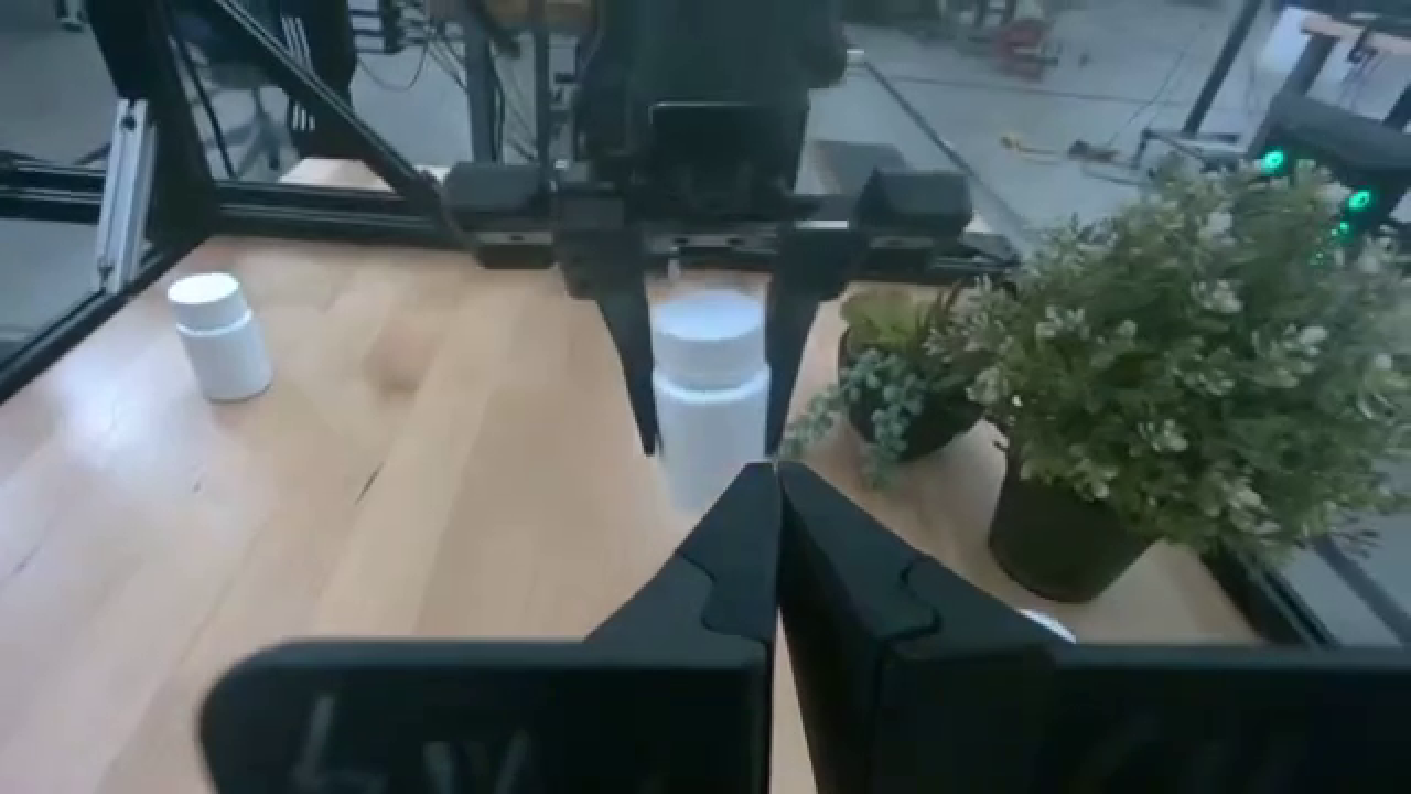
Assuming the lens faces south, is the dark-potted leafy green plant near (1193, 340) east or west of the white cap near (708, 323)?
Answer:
west
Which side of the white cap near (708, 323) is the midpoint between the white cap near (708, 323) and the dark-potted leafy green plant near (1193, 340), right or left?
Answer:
right
